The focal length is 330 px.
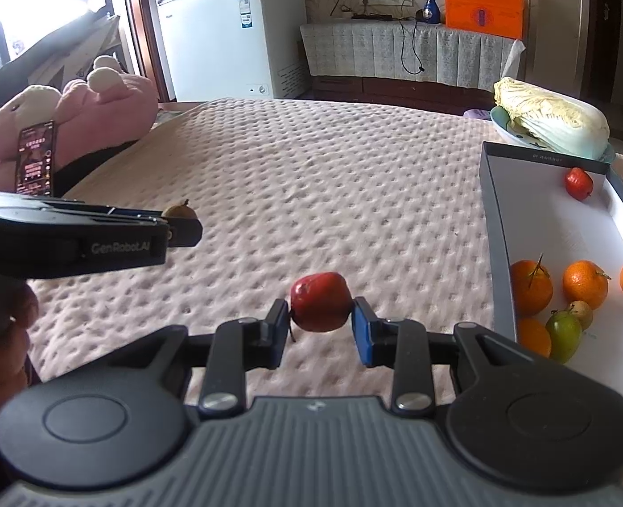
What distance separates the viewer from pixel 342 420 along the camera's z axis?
5.4cm

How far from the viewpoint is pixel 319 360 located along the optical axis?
8.03 inches

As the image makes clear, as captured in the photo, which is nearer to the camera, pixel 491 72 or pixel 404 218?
pixel 404 218

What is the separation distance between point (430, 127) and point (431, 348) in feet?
1.424

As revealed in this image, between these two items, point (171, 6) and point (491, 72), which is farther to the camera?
point (171, 6)

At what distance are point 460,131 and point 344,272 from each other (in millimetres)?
316

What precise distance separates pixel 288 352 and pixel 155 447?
17.1cm

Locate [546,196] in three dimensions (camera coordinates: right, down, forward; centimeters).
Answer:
(25.5, -5.6, 29.0)

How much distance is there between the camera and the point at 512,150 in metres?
0.303

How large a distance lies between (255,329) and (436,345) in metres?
0.054

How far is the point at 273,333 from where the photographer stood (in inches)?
4.10

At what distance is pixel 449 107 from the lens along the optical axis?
1.538 meters

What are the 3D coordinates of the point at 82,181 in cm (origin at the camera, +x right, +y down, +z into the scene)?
(-37.1, -10.7, 43.2)

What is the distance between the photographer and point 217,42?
5.340 feet

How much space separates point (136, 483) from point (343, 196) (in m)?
0.317

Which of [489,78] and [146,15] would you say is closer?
[489,78]

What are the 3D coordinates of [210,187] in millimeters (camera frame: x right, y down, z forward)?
(-120, -76, 375)

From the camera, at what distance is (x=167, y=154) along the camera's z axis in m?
0.457

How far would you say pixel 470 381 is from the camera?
68mm

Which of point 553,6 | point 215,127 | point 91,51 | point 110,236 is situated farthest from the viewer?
point 553,6

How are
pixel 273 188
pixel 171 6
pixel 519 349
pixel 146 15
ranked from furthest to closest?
pixel 146 15, pixel 171 6, pixel 273 188, pixel 519 349

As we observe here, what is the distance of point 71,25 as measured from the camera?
2.607ft

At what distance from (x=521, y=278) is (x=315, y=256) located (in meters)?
0.162
